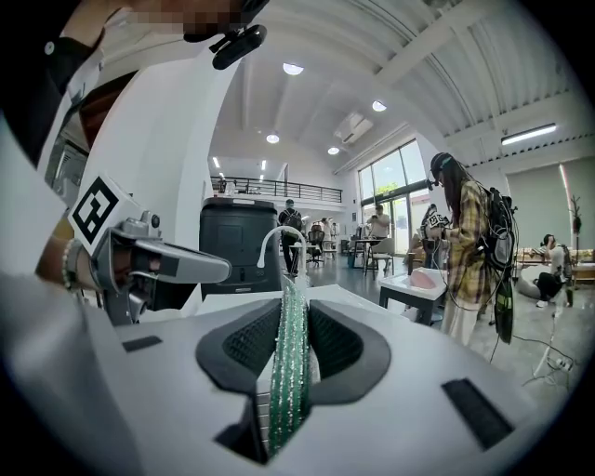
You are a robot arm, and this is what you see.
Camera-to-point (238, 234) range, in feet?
2.8
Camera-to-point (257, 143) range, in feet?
16.7
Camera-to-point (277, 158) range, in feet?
18.3
